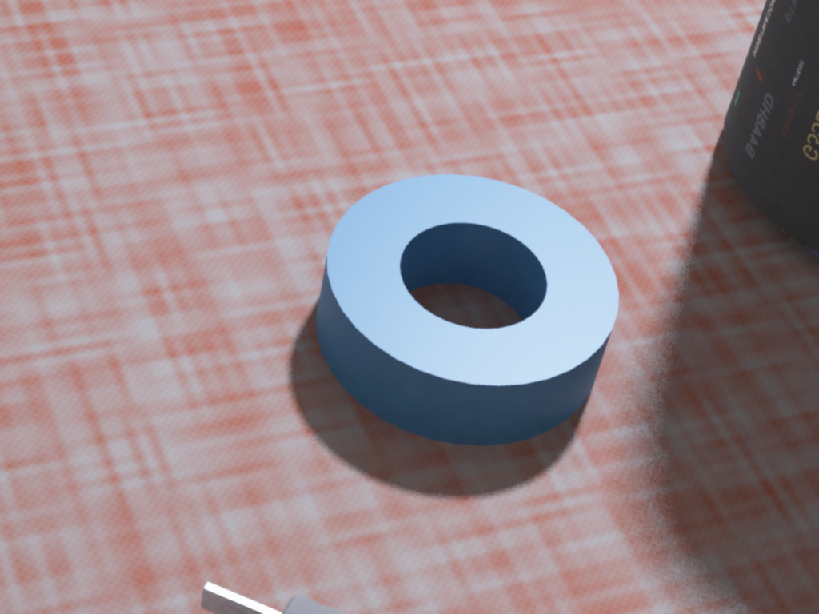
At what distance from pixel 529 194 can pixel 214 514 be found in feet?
0.349

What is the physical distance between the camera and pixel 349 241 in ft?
1.360

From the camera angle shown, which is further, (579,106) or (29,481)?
(579,106)

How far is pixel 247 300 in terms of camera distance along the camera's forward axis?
42.4 centimetres

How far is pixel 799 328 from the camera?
44.5 cm

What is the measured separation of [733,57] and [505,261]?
120 millimetres

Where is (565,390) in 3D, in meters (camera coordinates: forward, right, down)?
(0.403, 0.033, 0.017)

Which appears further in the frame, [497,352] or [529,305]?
[529,305]

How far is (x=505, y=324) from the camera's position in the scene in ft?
1.415

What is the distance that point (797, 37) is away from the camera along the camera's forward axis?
1.428 feet

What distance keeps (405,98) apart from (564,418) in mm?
107

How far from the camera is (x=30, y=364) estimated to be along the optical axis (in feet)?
1.318

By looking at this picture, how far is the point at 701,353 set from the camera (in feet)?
1.425

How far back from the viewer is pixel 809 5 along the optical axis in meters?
0.429

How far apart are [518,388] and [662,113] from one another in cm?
12.6

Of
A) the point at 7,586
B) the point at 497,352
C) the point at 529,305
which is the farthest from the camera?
the point at 529,305

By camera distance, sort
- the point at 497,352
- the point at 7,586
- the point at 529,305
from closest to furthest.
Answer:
the point at 7,586 < the point at 497,352 < the point at 529,305

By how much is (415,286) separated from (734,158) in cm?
9.1

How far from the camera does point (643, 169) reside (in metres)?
0.476

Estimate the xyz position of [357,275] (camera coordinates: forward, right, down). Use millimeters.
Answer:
(408, -11, -7)

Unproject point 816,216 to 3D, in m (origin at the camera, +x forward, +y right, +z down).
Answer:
(0.450, 0.094, -0.021)

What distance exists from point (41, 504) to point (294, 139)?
0.410 ft
